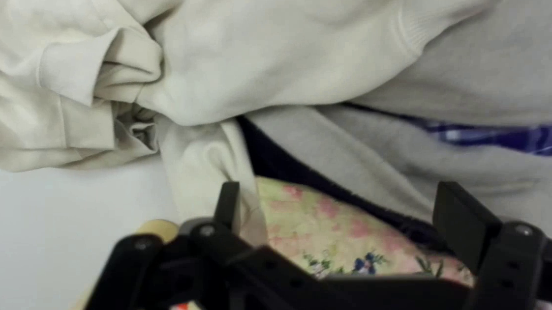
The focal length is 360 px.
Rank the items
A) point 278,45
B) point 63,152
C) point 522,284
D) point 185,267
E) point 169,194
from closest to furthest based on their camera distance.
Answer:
1. point 522,284
2. point 185,267
3. point 278,45
4. point 63,152
5. point 169,194

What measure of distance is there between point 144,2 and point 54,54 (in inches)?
3.81

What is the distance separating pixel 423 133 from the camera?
13.90 inches

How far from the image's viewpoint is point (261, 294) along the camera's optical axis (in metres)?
0.08

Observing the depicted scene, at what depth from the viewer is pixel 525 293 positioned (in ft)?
0.27

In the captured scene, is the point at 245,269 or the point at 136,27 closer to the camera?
the point at 245,269

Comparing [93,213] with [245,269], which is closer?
[245,269]

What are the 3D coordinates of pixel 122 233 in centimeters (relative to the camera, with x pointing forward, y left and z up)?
(61.2, 26.2, -13.4)

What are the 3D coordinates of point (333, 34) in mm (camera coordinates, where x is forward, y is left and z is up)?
(297, -47, 99)

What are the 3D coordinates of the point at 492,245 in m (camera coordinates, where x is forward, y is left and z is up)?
(0.104, -0.062, -0.026)

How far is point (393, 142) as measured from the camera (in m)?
0.35

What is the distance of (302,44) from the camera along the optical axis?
0.998 ft

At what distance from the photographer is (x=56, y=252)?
0.67 m

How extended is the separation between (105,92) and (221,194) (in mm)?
297

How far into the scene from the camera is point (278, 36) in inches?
11.97

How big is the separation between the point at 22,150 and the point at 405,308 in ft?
1.49

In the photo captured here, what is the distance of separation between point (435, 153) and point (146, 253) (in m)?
0.32

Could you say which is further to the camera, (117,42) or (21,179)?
(21,179)

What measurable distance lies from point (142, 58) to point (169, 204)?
0.27 m

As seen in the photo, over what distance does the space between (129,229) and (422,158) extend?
480 mm

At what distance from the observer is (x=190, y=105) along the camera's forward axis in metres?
0.37

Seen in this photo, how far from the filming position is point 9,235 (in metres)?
0.67

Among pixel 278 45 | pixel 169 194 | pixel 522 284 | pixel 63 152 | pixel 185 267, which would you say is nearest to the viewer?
pixel 522 284
